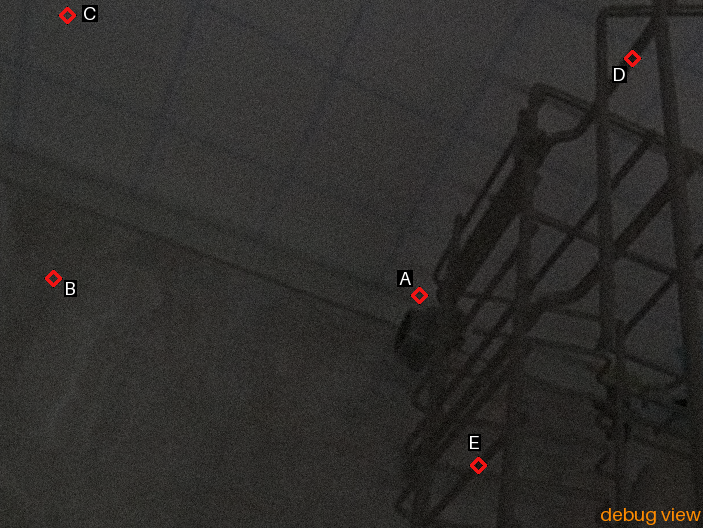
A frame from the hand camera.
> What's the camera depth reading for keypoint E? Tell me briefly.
Depth: 439 mm.
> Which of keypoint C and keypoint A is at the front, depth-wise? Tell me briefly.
It looks like keypoint C is nearer.
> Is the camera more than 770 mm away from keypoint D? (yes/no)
no
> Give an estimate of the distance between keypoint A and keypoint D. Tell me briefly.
Looks like 195 mm.
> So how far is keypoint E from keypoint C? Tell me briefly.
That's roughly 298 mm.
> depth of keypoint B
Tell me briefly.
About 457 mm.
